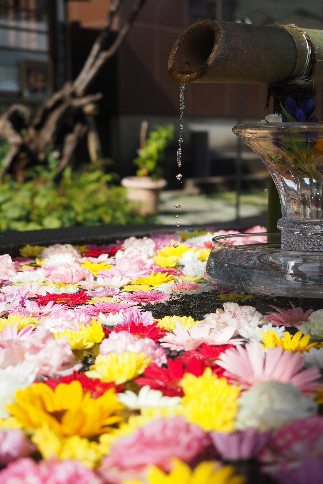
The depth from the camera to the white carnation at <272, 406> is 636 mm.
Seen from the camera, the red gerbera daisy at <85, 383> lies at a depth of 709 mm.
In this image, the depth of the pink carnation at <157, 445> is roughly 583 mm.
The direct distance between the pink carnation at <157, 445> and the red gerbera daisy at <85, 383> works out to 144 mm.
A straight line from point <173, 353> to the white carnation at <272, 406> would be 178 mm long.
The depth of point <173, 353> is 795 mm.
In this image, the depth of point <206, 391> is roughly 666 mm.
